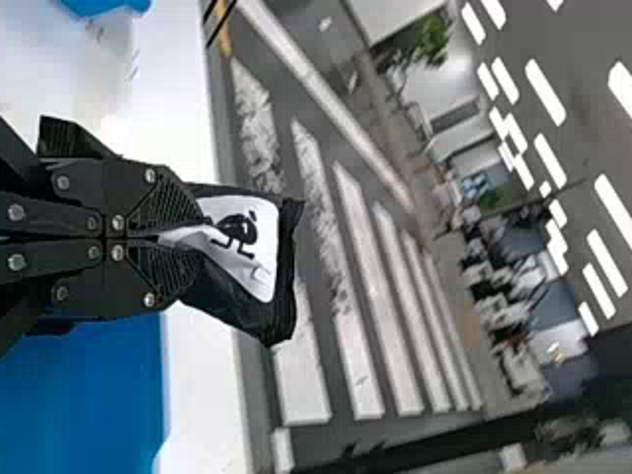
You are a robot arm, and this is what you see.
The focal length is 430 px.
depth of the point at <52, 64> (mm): 425
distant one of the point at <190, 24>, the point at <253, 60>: point at <253, 60>
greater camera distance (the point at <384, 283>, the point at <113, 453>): point at <384, 283>
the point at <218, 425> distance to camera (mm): 422
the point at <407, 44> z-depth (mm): 7670
